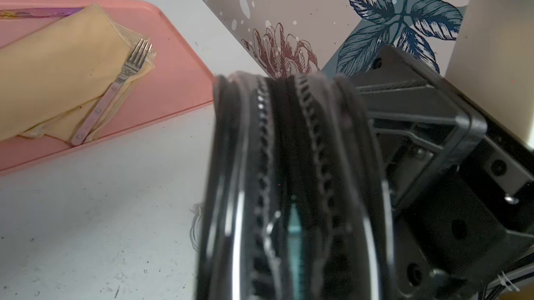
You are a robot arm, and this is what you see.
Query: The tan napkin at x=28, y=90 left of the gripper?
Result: Yes.
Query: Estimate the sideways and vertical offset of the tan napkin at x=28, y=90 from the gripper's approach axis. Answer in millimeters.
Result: Left: 318 mm; down: 50 mm.
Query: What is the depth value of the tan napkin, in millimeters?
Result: 366 mm.
